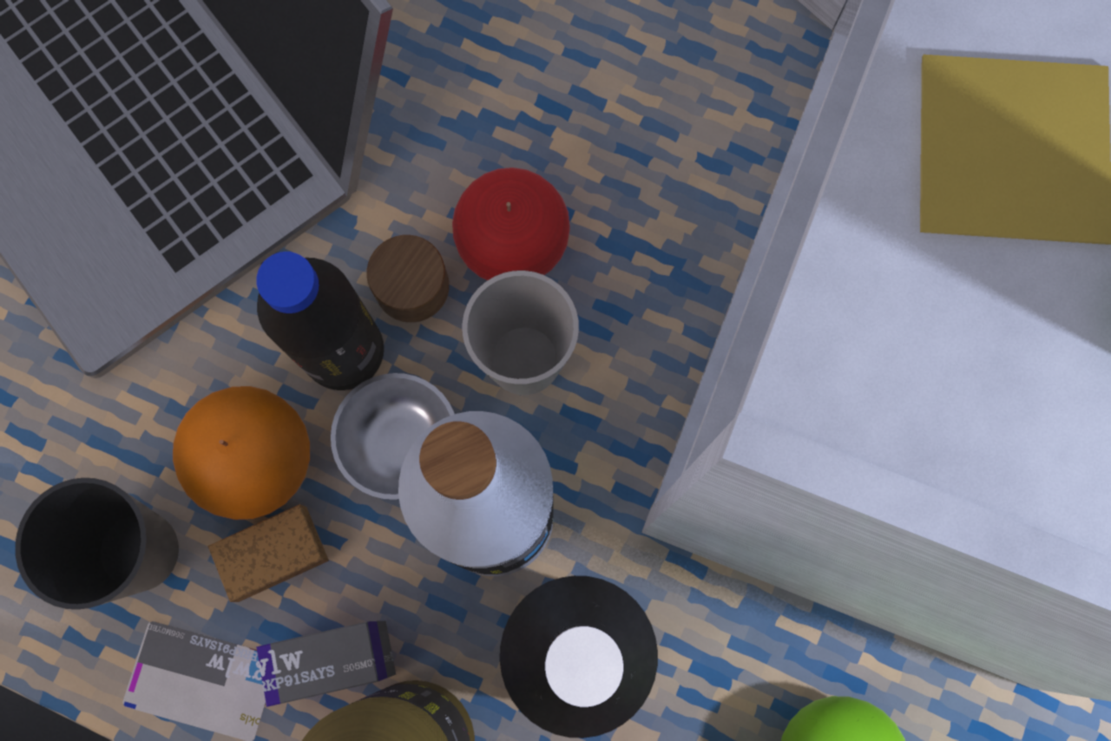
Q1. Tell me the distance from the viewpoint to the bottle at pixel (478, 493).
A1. 49.3 cm

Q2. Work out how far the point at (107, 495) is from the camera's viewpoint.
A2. 71.6 cm

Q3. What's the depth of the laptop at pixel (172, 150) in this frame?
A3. 81.2 cm

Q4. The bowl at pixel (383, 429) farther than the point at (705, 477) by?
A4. 33.1 cm

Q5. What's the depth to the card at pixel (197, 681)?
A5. 75.7 cm

